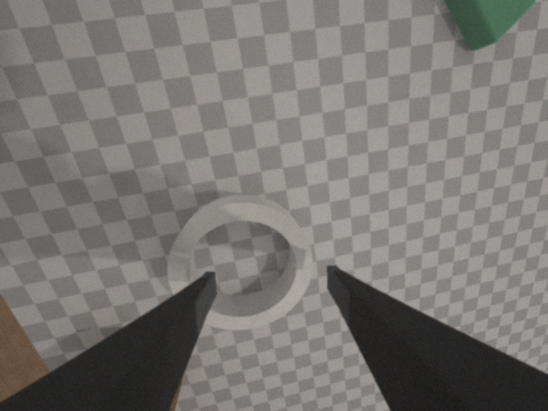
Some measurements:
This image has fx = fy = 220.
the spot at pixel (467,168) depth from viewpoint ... 181mm.
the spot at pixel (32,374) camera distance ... 966mm.
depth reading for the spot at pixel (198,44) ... 132mm.
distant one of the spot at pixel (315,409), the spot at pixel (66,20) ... The spot at pixel (315,409).
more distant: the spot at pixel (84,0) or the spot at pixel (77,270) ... The spot at pixel (77,270).
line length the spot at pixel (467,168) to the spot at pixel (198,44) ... 223mm.
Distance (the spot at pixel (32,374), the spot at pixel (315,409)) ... 1437mm.
